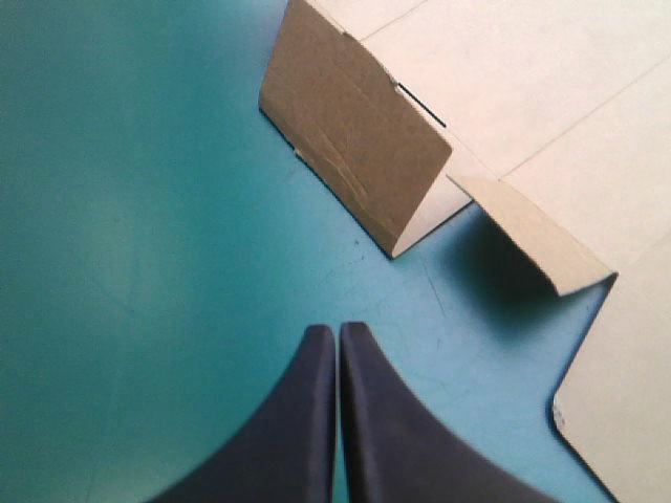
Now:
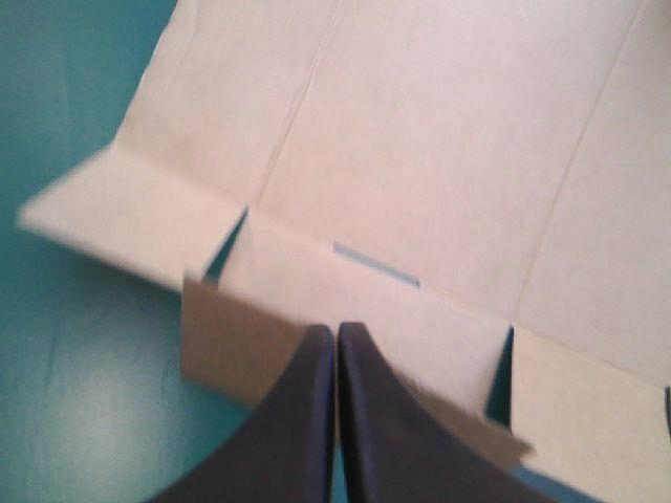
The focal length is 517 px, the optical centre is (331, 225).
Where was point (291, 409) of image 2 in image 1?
on the gripper
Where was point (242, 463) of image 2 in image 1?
on the gripper
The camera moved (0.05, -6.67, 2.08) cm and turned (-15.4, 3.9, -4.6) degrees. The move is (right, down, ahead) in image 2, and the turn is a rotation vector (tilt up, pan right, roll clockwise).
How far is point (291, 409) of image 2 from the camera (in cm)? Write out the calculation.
Same point in image 1: it moves with the camera, so can't triangulate
Depth ≈ 8.1 cm
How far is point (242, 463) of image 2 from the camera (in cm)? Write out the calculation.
Same point in image 1: it moves with the camera, so can't triangulate
Depth ≈ 6.6 cm
